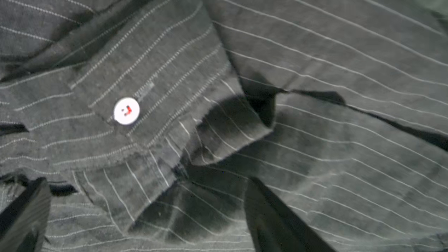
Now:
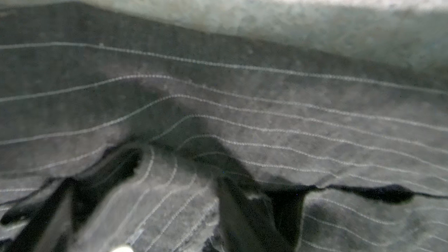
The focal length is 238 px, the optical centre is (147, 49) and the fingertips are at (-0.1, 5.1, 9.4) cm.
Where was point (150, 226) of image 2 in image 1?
[159, 83]
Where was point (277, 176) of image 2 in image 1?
[257, 72]
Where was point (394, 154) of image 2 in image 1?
[340, 46]
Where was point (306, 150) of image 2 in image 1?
[282, 40]
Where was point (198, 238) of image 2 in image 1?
[194, 112]
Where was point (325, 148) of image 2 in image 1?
[295, 37]
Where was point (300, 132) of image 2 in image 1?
[280, 19]
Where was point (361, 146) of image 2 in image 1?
[320, 36]
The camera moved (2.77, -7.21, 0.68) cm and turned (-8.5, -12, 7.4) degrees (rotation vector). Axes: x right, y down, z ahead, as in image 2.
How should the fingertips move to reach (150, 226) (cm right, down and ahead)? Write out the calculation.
In image 1: (159, 83)
Lens distortion: small
Without the rotation = (159, 83) rotated by (8.5, 12, -7.4) degrees = (212, 43)
Parallax in y = 43 - 226 = -183 px
Pixels from centre = 43 - 49 = -6 px
Depth = (focal length * move down - pixels from centre * move ahead) / parallax = (238 * (-7.21) - (-6) * 0.68) / (-183) = (-1715.98 - (-4.08)) / (-183) = -1711.9 / (-183) = 9.4 cm
Right of the camera ≈ 0.1 cm
Down from the camera ≈ 6.5 cm
Offset = (right, down, depth) - fingertips = (0.1, 6.5, 9.4) - (-0.1, 5.1, 9.4) = (0.2, 1.4, 0.0) cm
If I closed now, would that point be between the fingertips? maybe
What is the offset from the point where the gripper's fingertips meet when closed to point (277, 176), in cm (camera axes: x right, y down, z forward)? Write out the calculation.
In image 1: (257, 72)
Lens distortion: small
Without the rotation = (257, 72) rotated by (8.5, 12, -7.4) degrees = (325, 17)
Parallax in y = 17 - 176 = -159 px
Pixels from centre = 17 - 49 = -32 px
Depth = (focal length * move down - pixels from centre * move ahead) / parallax = (238 * (-7.21) - (-32) * 0.68) / (-159) = (-1715.98 - (-21.76)) / (-159) = -1694.22 / (-159) = 10.7 cm
Right of the camera ≈ 5.8 cm
Down from the camera ≈ 5.3 cm
Offset = (right, down, depth) - fingertips = (5.8, 5.3, 10.7) - (-0.1, 5.1, 9.4) = (5.9, 0.2, 1.3) cm
If I closed now, would that point be between the fingertips? no
